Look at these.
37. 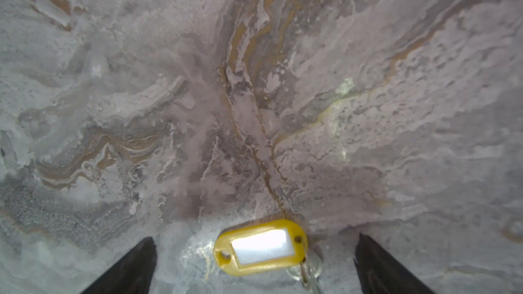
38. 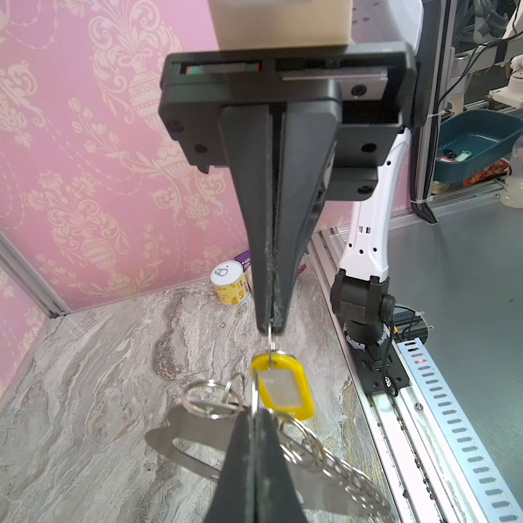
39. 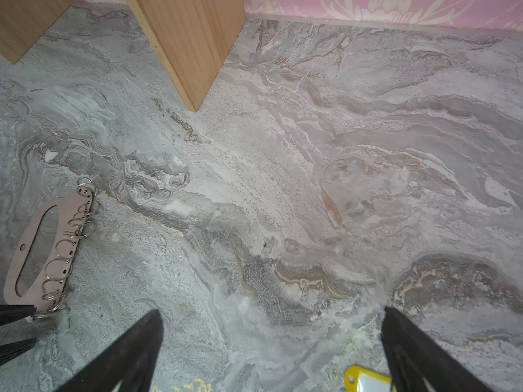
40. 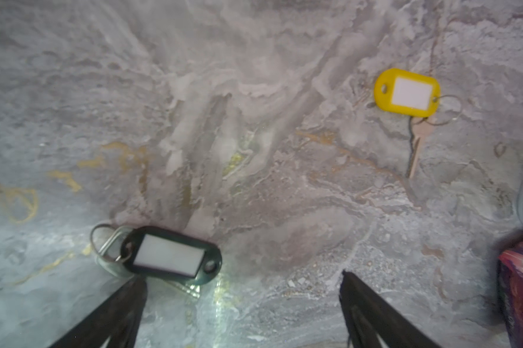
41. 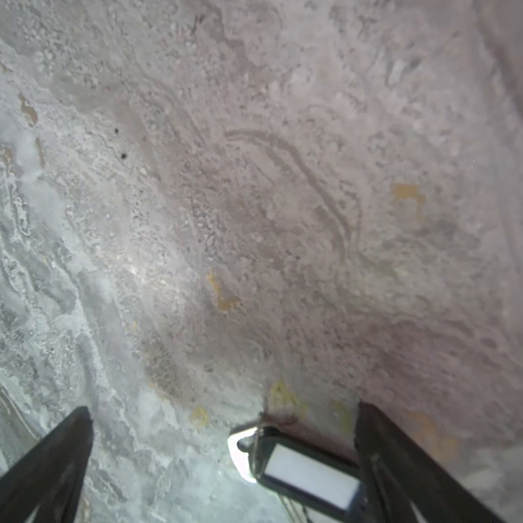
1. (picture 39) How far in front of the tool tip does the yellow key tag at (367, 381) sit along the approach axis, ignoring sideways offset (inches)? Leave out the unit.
1.8
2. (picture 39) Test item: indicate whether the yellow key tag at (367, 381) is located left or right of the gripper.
right
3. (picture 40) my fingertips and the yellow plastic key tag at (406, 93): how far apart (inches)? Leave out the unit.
5.4
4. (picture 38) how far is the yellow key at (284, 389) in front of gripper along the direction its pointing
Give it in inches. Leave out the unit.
0.9
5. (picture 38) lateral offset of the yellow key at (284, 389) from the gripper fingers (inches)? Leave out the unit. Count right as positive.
0.5
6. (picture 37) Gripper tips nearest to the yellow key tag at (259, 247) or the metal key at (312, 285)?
yellow key tag
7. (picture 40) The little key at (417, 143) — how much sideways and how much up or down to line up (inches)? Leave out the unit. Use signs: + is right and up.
4.6, 1.8
